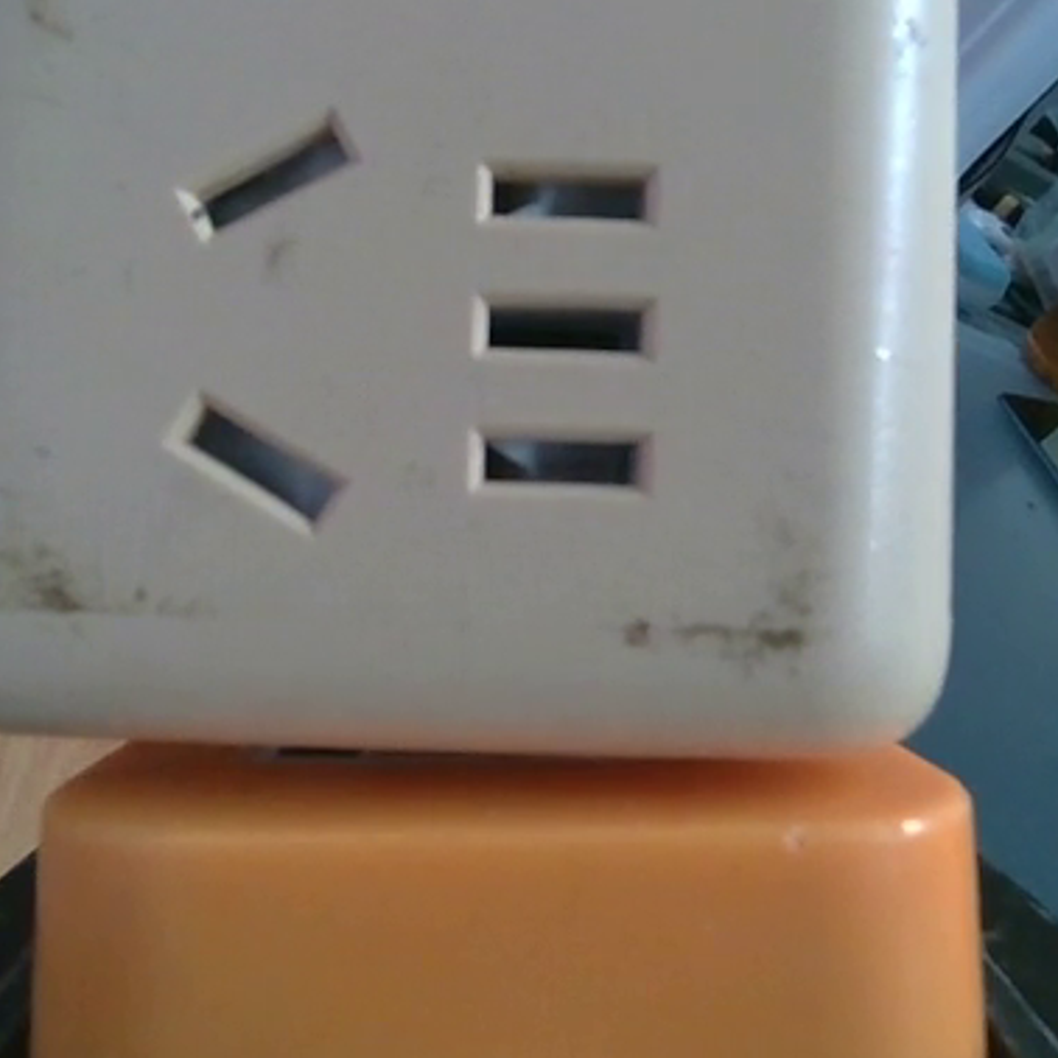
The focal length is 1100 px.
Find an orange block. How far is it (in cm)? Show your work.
Position in the image: (404, 930)
Opposite edges: (40, 929), (978, 929)
Span in the image = 978 − 40 = 938 px
Real span ≈ 5.0 cm
Distance = focal length × real span / span in the image = 1100 × 5.0 / 938 = 5.9 cm
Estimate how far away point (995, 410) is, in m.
0.799
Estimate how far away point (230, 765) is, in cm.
6.1
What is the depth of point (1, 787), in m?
0.304
